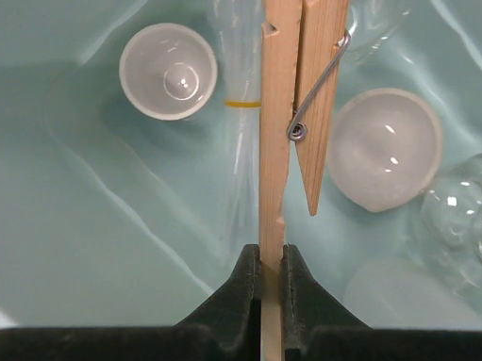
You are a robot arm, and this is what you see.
### Please work out how wide the small white bowl at (167, 62) is.
Around 44mm

### Estimate the camera's range to the small white bowl at (167, 62).
Around 197mm

